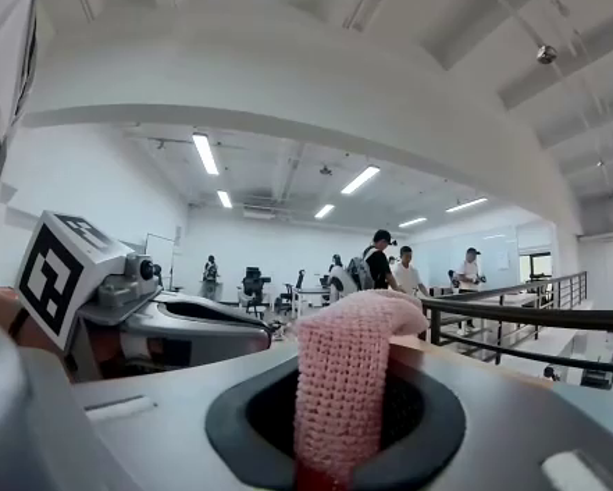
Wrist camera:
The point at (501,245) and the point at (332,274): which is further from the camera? point at (501,245)
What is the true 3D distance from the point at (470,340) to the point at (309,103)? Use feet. 6.3
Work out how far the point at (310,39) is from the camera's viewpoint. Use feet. 4.4
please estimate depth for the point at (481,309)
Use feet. 3.1
